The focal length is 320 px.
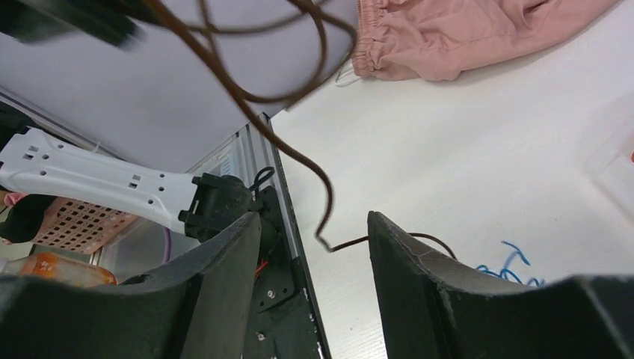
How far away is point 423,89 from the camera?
1.549 ft

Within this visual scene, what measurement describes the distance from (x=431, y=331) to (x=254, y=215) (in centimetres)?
8.7

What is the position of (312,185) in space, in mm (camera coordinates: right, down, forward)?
(-5, 8, 506)

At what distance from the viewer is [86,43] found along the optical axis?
526 millimetres

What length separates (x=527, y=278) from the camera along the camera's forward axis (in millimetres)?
292

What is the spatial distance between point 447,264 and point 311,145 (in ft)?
1.567

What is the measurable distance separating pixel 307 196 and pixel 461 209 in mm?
226

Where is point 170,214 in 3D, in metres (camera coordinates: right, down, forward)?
(-0.164, 0.038, 0.363)

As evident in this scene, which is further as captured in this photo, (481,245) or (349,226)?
(349,226)

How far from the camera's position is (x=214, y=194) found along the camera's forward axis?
1.274 feet

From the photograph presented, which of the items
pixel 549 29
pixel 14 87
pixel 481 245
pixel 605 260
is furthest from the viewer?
pixel 14 87

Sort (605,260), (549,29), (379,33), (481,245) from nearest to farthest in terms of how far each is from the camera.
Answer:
(605,260), (481,245), (549,29), (379,33)

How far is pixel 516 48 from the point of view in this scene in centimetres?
38.9

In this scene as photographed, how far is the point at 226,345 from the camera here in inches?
3.69

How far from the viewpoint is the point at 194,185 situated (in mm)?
387

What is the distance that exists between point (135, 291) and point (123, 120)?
69.1 cm

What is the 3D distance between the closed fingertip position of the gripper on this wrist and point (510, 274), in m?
0.250

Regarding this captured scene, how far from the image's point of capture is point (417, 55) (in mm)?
445

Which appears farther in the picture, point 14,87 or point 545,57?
point 14,87

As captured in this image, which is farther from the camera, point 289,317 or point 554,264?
point 289,317

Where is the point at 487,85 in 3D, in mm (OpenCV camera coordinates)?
(222, -123, 414)

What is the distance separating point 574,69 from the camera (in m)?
0.362

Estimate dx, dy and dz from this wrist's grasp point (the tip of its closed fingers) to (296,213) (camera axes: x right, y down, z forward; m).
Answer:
(-0.027, 0.034, 0.347)

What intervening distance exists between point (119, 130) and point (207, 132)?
0.169 meters

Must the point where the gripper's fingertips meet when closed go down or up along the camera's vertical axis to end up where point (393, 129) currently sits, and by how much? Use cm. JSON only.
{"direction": "up", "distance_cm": 9.0}

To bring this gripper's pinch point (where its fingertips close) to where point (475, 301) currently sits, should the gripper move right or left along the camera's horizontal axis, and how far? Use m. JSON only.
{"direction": "right", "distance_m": 0.026}

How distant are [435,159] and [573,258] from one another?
174 millimetres
